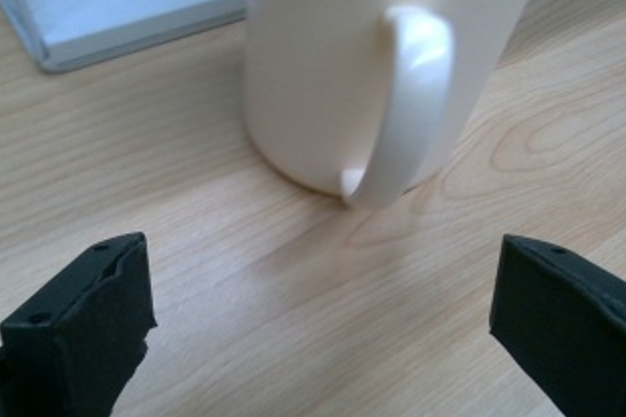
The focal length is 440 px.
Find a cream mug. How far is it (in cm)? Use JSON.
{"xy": [371, 61], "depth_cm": 11.3}
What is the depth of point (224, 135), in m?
0.18
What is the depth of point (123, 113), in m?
0.18
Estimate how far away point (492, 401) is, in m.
0.13
